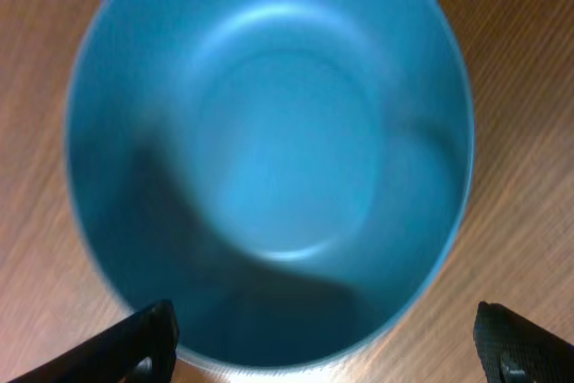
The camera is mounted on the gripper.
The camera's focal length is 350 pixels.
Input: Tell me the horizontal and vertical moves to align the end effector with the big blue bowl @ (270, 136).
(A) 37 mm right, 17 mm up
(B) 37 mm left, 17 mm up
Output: (B) 37 mm left, 17 mm up
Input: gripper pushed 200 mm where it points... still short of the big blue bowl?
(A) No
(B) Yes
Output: (A) No
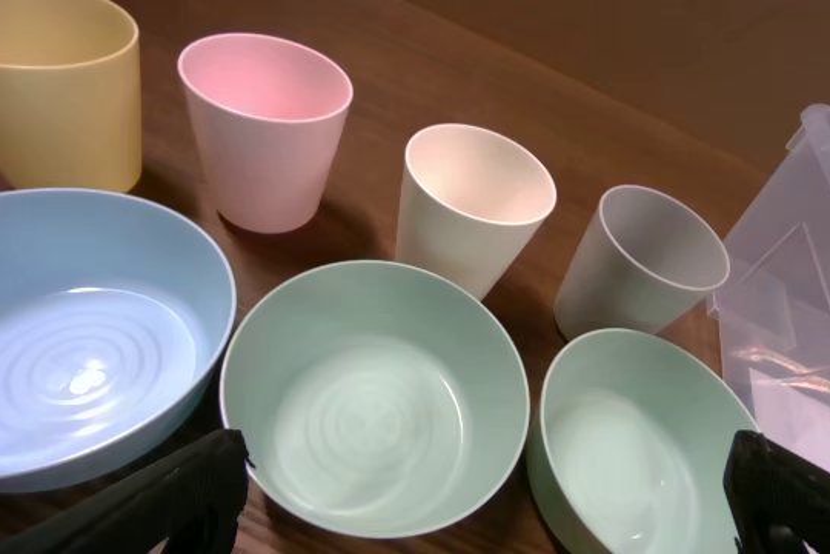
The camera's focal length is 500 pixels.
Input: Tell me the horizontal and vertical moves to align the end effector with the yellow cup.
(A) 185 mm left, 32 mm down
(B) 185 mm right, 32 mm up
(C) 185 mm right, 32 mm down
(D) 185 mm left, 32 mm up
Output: (D) 185 mm left, 32 mm up
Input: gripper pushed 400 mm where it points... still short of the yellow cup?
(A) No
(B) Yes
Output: (A) No
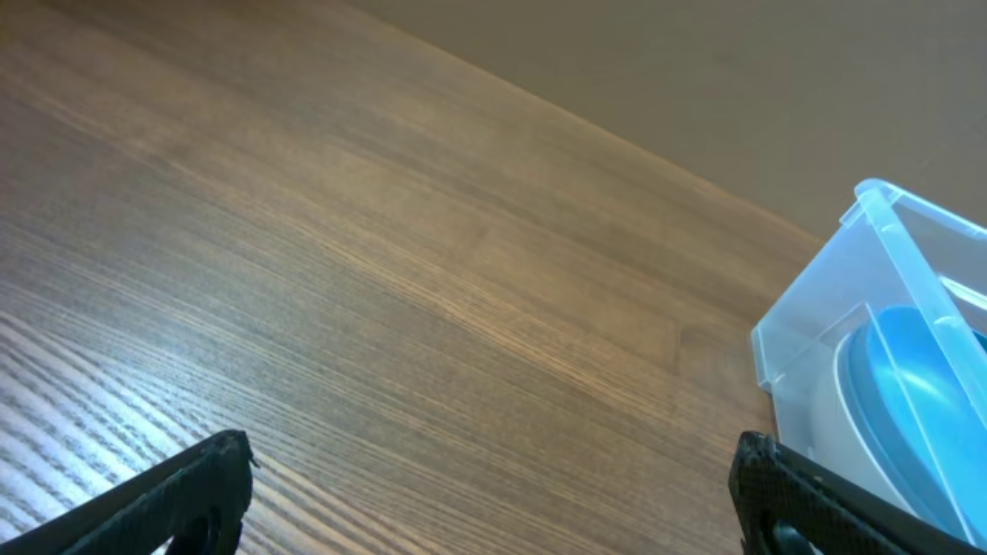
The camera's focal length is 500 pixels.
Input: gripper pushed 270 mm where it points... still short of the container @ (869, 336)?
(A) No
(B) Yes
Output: (A) No
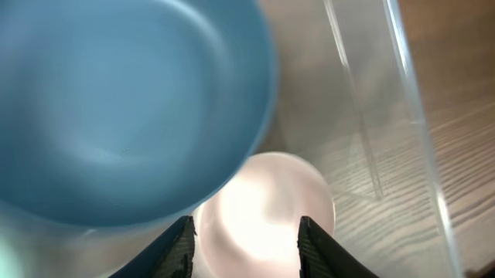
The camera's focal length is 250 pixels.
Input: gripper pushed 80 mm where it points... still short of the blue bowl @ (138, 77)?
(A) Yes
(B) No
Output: (A) Yes
